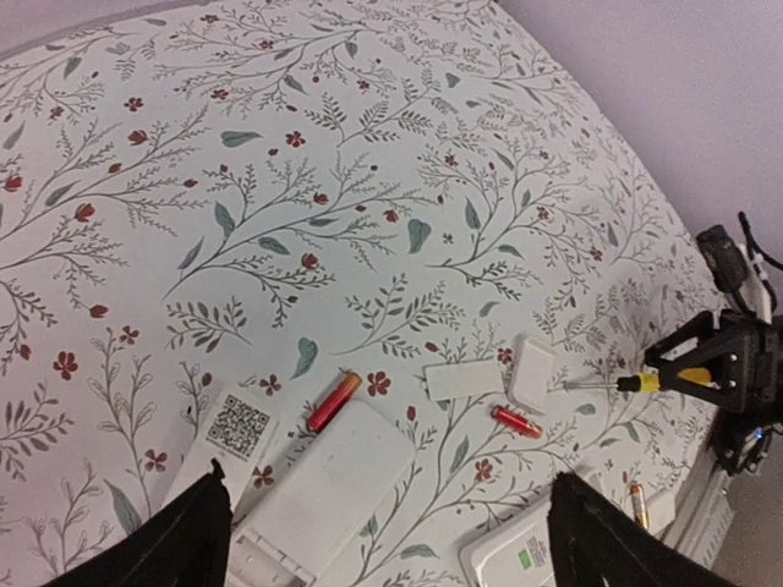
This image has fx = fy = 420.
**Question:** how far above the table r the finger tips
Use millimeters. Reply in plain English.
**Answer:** The drop is 150mm.

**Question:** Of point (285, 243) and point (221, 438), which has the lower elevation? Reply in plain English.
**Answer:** Point (285, 243) is lower.

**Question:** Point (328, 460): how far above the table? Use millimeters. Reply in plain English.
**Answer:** It's 18mm up.

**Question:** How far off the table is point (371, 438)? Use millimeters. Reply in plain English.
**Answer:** Its height is 18mm.

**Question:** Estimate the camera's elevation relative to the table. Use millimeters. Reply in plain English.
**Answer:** It's 250mm up.

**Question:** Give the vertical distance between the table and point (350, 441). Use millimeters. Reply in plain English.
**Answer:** Its height is 18mm.

